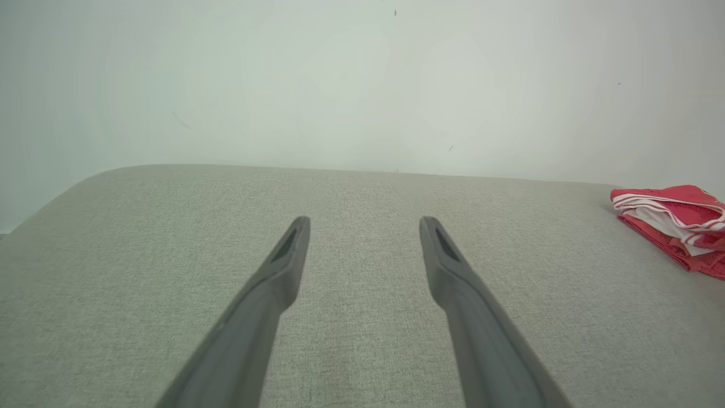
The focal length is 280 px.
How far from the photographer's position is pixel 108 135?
513mm

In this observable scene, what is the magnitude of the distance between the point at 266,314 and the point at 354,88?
52.4cm

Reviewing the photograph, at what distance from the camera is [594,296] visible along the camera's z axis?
26.0 centimetres

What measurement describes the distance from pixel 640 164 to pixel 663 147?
0.075 metres

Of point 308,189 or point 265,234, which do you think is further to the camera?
point 308,189

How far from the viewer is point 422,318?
0.219 m

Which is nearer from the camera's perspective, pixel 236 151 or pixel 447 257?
pixel 447 257

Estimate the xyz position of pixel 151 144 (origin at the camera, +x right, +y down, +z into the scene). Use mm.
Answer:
(-411, -103, 533)

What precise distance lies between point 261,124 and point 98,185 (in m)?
0.278

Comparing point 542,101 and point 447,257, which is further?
point 542,101

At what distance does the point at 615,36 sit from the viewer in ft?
1.798

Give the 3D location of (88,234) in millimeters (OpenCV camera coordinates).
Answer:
(-271, 38, 264)

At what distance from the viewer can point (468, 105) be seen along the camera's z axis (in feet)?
1.919

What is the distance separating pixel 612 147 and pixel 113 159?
1.172 meters

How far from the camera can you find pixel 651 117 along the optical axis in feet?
2.184

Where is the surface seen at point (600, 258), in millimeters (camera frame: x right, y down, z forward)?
(283, 72, 311)

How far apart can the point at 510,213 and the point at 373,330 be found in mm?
264

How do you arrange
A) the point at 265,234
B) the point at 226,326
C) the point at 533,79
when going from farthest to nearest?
the point at 533,79 → the point at 265,234 → the point at 226,326

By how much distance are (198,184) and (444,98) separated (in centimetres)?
48.1

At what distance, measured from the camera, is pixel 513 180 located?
0.499m

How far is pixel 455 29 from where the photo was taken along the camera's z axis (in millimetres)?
504

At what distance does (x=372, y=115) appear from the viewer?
0.567 meters

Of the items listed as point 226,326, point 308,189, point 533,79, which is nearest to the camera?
point 226,326
